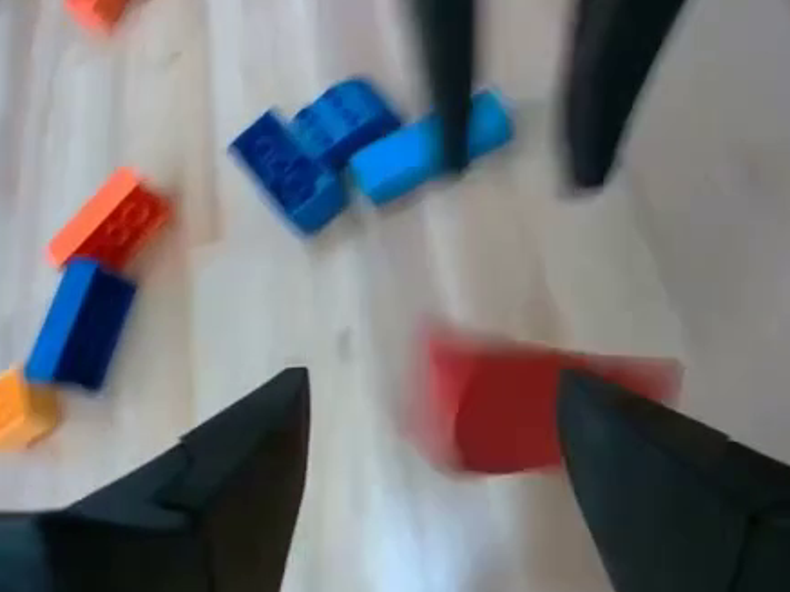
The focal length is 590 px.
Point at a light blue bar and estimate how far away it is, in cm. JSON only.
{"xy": [397, 162], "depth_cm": 27.8}
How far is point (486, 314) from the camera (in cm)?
25.3
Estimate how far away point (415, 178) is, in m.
0.280
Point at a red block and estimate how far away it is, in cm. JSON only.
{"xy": [493, 377], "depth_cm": 11.8}
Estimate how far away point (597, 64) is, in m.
0.090
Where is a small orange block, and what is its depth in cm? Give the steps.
Location: (15, 406)
Edge pixels: (16, 370), (16, 448)
Span in pixels = 448 − 370 = 78 px
Actual span ≈ 4.1 cm
Depth = focal length × actual span ÷ span in pixels = 590 × 4.1 ÷ 78 = 31.0 cm
